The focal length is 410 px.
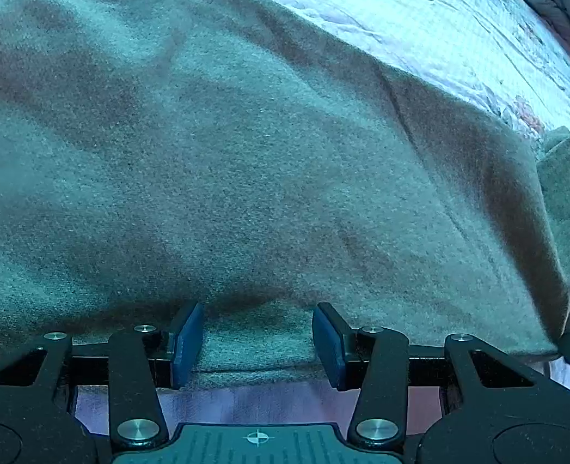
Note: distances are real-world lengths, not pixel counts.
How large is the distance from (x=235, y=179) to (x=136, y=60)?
0.075 metres

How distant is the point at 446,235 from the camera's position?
0.743 feet

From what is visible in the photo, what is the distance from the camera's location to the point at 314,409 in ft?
0.503

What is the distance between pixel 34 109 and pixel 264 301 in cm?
12.8

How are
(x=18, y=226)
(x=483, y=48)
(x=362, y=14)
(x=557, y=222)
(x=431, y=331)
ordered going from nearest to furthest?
(x=18, y=226), (x=431, y=331), (x=557, y=222), (x=362, y=14), (x=483, y=48)

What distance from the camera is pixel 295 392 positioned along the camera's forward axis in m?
0.151

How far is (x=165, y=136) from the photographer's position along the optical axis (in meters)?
0.170

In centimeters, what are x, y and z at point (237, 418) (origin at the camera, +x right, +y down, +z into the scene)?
(-1.7, 6.8, 13.8)

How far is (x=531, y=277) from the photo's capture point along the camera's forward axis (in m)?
0.251

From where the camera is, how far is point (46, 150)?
0.471ft

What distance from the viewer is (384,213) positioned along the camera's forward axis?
20.8 centimetres

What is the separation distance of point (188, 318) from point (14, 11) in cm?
17.2

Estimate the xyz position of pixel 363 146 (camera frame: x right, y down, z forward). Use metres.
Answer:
(0.045, -0.048, 0.225)

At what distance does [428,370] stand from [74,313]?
0.110 meters

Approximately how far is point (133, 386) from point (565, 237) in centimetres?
30.9

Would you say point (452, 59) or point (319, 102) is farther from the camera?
point (452, 59)

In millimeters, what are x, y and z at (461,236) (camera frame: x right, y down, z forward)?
(109, 4, 235)

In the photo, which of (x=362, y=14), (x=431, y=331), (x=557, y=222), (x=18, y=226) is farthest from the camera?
(x=362, y=14)

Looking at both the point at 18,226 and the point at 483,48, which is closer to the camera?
the point at 18,226

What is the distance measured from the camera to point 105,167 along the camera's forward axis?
152 millimetres

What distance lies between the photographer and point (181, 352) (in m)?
0.099

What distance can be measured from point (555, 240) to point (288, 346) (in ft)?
0.779

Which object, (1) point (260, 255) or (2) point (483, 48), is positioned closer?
(1) point (260, 255)
